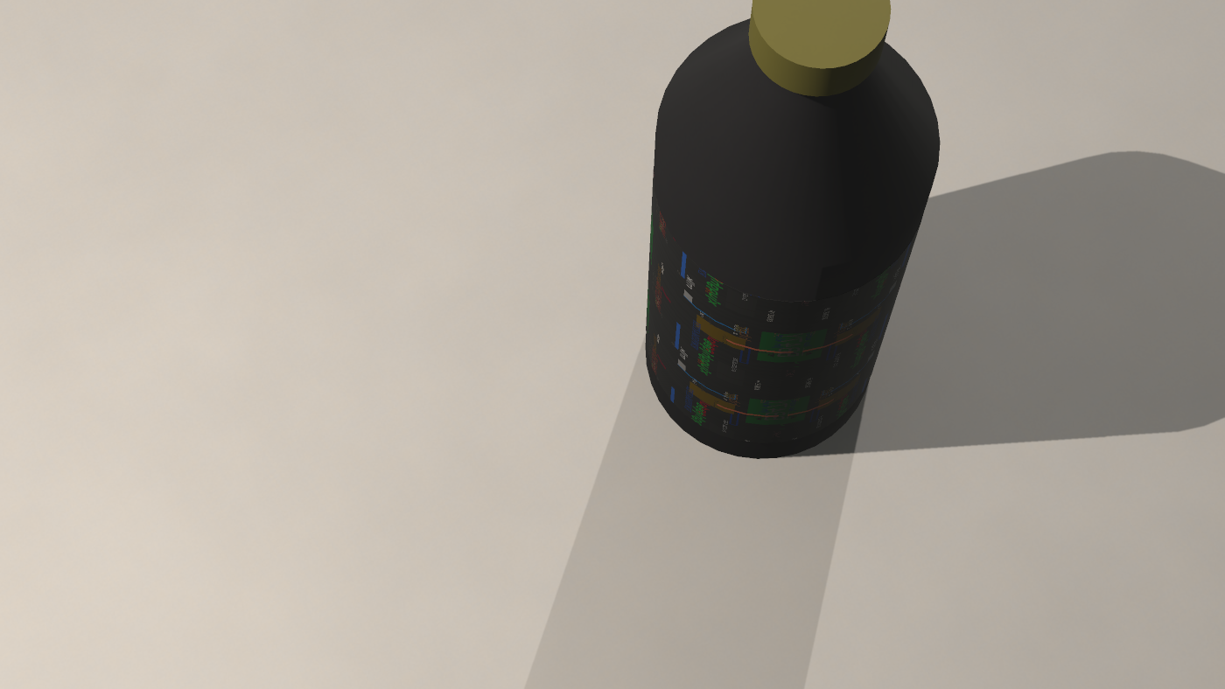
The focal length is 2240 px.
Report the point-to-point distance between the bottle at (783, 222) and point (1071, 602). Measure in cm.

19.2 centimetres.

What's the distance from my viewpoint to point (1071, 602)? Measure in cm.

65.3 centimetres.

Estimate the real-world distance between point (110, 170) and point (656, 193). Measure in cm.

22.1 centimetres.

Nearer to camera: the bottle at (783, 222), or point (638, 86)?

The bottle at (783, 222).

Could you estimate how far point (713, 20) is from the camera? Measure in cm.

72.1 centimetres.

